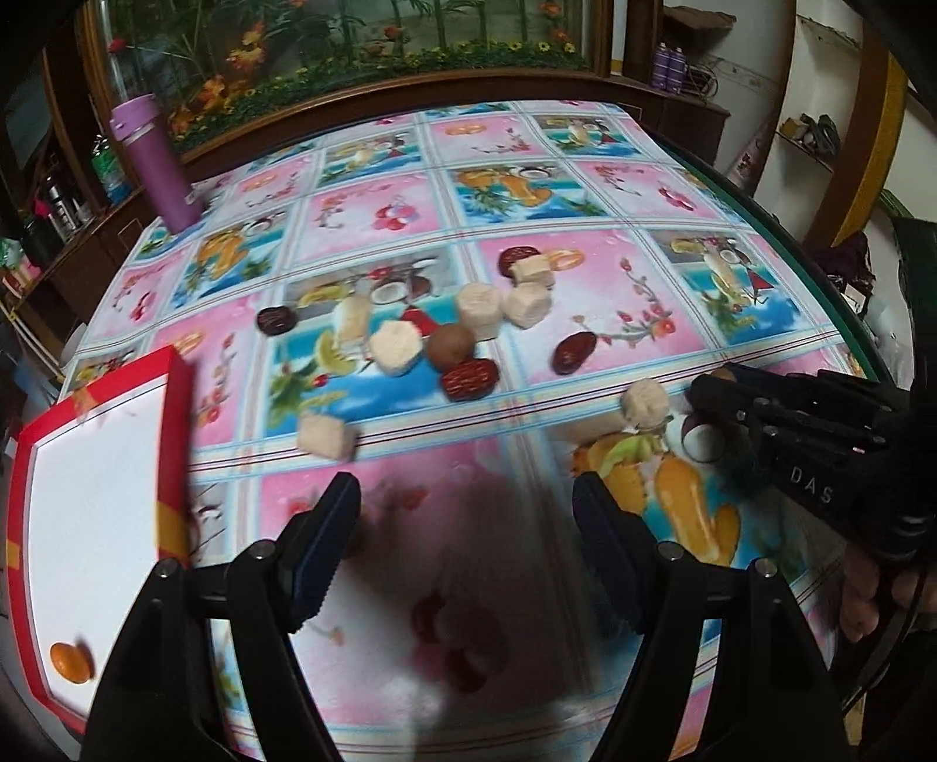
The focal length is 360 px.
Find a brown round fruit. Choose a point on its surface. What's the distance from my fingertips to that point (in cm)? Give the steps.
Where the fingertips would meet: pixel (463, 480), depth: about 13.1 cm
Brown round fruit: pixel (450, 345), depth: about 17.5 cm
Ahead = object depth - fingertip depth = 17.5 - 13.1 = 4.4 cm
Right of the fingertips: about -0.6 cm
Down from the fingertips: about -5.5 cm
Straight-line distance = sqrt(ahead^2 + right^2 + down^2) = sqrt(4.4^2 + (-0.6)^2 + (-5.5)^2) = 7.1 cm
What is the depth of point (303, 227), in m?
0.286
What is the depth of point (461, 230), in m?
0.258
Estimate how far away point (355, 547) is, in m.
0.141
